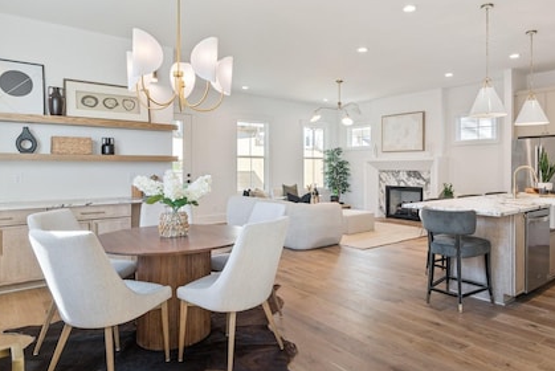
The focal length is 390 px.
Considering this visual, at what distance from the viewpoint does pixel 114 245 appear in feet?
8.71

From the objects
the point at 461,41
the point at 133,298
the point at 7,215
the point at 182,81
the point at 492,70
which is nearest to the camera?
the point at 133,298

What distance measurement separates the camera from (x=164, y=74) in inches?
207

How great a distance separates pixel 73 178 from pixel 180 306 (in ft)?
9.80

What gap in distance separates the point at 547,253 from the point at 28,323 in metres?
4.67

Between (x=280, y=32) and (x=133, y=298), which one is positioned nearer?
(x=133, y=298)

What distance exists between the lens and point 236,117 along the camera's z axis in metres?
8.50

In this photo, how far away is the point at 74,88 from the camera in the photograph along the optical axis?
15.5ft

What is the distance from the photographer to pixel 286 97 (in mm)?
8833

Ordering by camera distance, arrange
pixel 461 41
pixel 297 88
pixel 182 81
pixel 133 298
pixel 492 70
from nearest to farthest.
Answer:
pixel 133 298, pixel 182 81, pixel 461 41, pixel 492 70, pixel 297 88

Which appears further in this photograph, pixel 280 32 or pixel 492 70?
pixel 492 70

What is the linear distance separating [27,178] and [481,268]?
4.90 m

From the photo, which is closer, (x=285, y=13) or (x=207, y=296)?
(x=207, y=296)

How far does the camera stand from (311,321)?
10.2ft

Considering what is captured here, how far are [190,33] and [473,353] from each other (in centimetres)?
442

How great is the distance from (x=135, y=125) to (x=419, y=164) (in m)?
5.74

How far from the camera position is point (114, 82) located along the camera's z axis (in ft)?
16.4

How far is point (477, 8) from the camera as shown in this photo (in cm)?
374

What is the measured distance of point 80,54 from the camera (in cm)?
480

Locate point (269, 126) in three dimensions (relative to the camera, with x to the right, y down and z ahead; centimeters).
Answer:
(-15, -139, 903)

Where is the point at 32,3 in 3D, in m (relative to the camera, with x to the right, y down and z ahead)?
(-2.43, -1.83, 4.07)

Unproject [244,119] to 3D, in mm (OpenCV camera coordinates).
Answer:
(-697, -1470, 8644)

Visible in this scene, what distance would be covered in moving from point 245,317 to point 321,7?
306cm
